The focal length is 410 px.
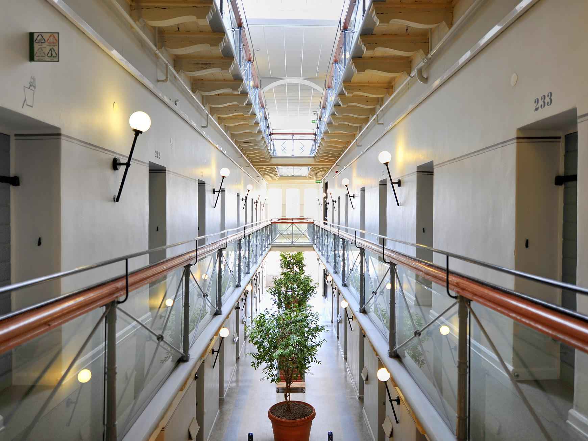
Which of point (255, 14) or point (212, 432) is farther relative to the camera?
point (255, 14)

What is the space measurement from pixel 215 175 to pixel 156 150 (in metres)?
3.67

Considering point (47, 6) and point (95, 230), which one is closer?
point (47, 6)

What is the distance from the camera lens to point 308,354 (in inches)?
213

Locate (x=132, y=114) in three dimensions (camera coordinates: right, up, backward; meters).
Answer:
(-1.35, 0.89, -3.45)

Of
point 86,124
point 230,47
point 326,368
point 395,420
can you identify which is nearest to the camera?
point 86,124

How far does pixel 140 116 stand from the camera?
349 cm

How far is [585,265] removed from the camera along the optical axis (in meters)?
2.25

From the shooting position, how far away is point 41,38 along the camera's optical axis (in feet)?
8.21

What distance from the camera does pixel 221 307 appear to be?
4.80 m

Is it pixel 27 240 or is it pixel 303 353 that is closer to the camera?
pixel 27 240

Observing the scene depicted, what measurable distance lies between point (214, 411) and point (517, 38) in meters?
5.56

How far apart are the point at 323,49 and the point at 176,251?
7855 millimetres

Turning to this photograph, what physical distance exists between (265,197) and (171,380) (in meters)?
19.4

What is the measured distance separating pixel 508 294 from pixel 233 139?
9.78 meters

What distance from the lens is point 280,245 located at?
1344 cm

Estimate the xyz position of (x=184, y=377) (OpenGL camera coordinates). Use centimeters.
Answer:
(-77, -110, -289)

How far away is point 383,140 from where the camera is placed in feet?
23.7

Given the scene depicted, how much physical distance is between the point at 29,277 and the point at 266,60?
10440mm

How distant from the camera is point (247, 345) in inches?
386

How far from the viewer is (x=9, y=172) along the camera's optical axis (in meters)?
2.83

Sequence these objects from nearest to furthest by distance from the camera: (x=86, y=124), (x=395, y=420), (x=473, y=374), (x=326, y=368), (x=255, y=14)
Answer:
1. (x=473, y=374)
2. (x=86, y=124)
3. (x=395, y=420)
4. (x=326, y=368)
5. (x=255, y=14)

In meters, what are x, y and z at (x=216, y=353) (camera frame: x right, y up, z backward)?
(-1.05, -1.81, -5.61)
